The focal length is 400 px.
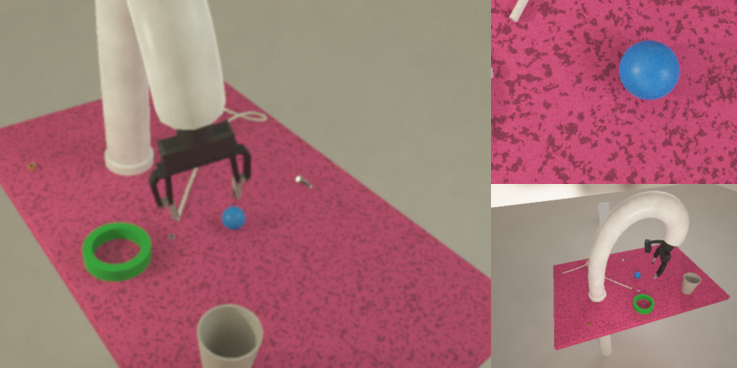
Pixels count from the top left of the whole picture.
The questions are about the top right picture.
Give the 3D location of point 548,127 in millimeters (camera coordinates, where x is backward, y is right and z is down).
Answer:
(-271, -44, 24)

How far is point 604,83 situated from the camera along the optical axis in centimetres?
28.2

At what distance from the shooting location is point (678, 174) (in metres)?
0.297

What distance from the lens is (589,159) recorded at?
0.916ft

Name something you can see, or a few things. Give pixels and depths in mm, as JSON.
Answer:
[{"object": "ball", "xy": [649, 70], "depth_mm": 251}]

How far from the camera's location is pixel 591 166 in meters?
0.280

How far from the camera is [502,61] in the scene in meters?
0.263

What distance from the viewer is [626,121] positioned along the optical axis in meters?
0.287

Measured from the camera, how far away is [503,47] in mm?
263

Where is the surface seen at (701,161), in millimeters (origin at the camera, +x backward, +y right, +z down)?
(-303, 63, 50)

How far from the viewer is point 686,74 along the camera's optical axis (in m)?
0.300
